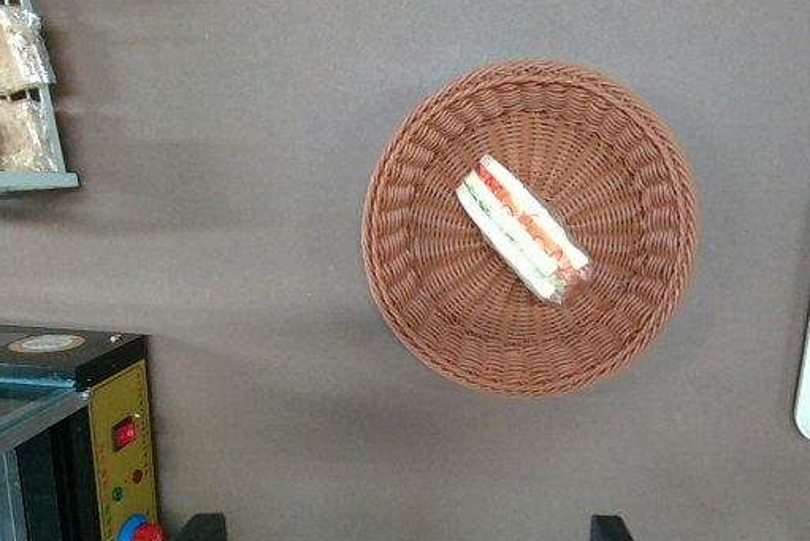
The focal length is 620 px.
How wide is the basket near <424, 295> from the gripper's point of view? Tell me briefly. Maybe 29.1 cm.
